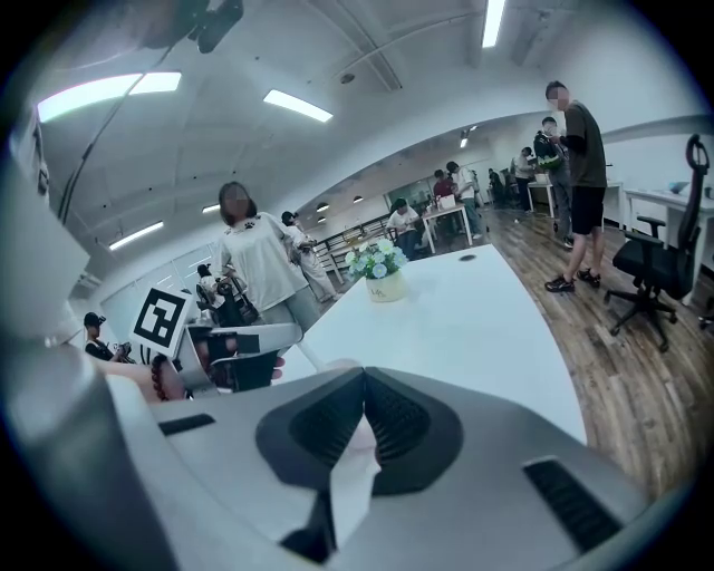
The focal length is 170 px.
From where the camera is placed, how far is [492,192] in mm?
3893

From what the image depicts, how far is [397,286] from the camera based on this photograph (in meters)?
0.48

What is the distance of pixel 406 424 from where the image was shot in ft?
0.21

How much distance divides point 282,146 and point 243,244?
12.885 ft

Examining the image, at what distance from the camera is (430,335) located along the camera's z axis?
310 mm

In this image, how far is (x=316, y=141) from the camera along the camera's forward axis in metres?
3.00

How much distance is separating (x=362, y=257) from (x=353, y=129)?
379.6 centimetres

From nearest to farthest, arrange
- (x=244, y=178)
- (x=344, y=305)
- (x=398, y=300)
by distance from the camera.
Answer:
(x=398, y=300) → (x=344, y=305) → (x=244, y=178)

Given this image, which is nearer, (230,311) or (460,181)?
(230,311)

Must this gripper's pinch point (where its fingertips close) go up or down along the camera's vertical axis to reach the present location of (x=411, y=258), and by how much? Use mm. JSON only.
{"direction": "up", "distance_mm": 544}

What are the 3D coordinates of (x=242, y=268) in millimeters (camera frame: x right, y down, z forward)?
(-742, -100, 936)

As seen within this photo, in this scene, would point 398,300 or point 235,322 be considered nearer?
point 398,300

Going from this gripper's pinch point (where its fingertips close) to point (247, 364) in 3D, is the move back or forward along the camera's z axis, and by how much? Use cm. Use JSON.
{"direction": "forward", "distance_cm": 5.6}

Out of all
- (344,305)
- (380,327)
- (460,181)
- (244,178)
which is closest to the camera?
(380,327)

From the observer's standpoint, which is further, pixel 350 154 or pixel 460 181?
pixel 350 154

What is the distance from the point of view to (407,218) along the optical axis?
110.60 inches

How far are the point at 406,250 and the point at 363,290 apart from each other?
263.1cm

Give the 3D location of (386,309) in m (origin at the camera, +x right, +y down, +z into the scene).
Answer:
(0.073, 0.071, 0.462)

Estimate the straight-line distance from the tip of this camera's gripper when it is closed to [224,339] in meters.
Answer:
0.14

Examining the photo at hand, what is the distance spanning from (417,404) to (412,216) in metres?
3.16

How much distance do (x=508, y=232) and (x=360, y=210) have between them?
149.22 inches

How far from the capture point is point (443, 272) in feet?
1.72

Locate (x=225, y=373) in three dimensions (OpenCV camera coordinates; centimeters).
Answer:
(-15.1, 10.0, 14.7)

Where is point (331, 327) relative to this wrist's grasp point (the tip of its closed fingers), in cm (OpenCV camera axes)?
(-7.8, 7.7, 38.6)

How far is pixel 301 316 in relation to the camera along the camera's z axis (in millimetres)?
1153

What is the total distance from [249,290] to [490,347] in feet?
3.97

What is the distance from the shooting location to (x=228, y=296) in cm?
169.2
